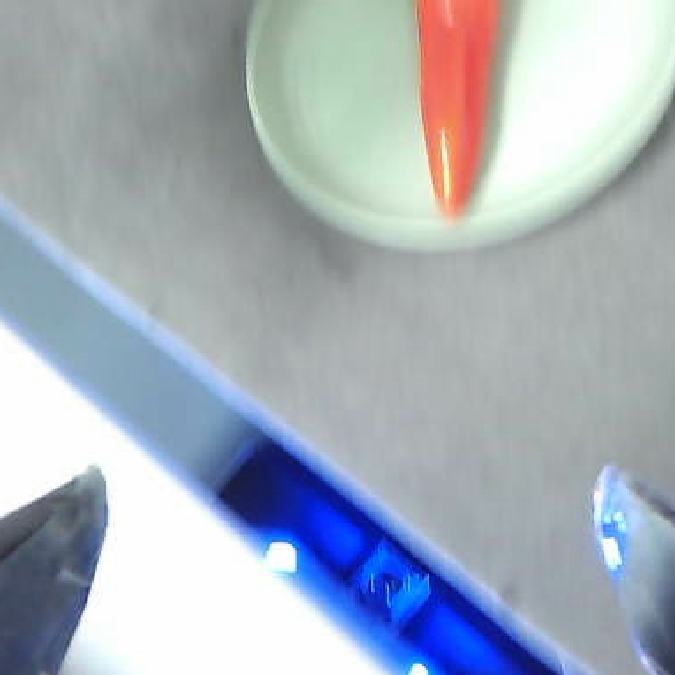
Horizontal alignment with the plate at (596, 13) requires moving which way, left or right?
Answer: Pretty sure it's right.
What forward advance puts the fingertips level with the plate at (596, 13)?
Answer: 27.6 cm.
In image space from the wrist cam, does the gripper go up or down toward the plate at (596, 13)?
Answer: Shift up.
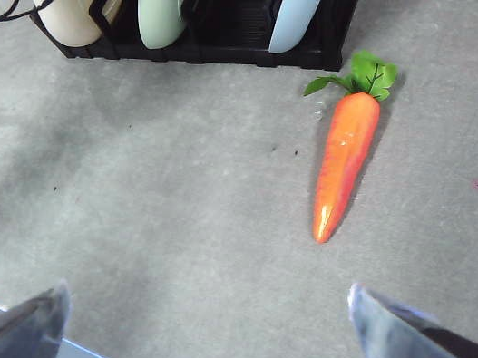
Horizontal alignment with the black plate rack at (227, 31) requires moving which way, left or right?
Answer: Pretty sure it's right.
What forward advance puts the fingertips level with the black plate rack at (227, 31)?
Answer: 43.0 cm.
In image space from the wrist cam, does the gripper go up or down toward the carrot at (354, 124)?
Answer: Shift up.
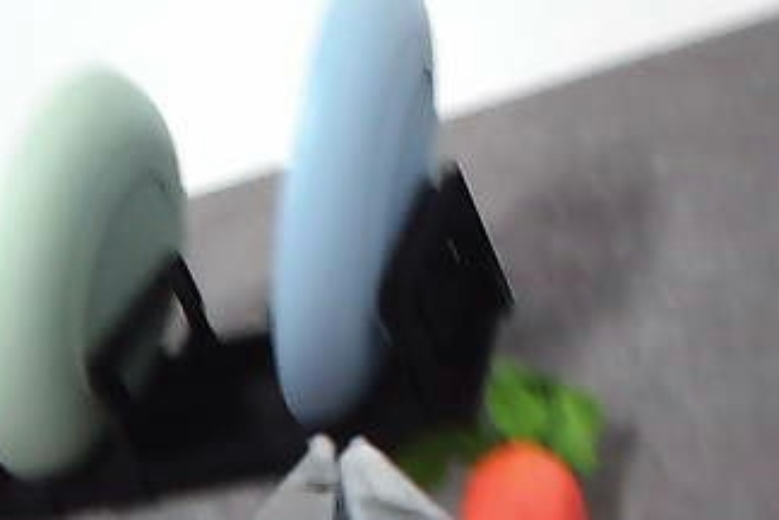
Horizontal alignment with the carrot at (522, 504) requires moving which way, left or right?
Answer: Pretty sure it's right.
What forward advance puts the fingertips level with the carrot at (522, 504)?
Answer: 18.7 cm.
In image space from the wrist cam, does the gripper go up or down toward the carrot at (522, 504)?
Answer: Shift down.
